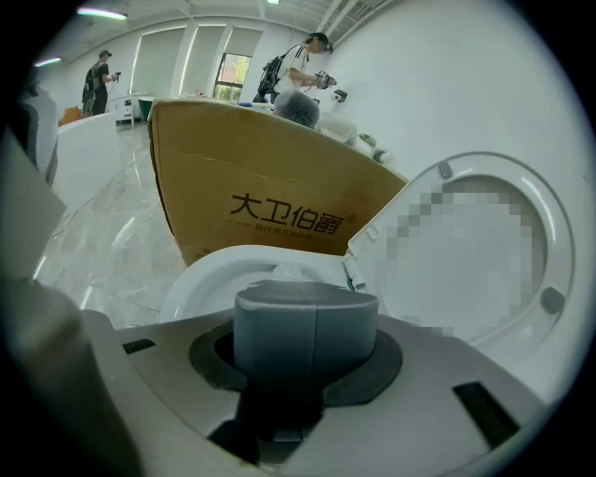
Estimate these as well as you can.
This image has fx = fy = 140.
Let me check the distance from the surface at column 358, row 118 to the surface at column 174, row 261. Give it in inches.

60.4 in

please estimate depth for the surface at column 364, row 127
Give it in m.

0.786 m

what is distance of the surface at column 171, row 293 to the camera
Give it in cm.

18.7 cm

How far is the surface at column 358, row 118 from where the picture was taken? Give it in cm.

86.3 cm

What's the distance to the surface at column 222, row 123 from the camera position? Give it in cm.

21.7 cm

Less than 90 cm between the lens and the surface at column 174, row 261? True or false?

true

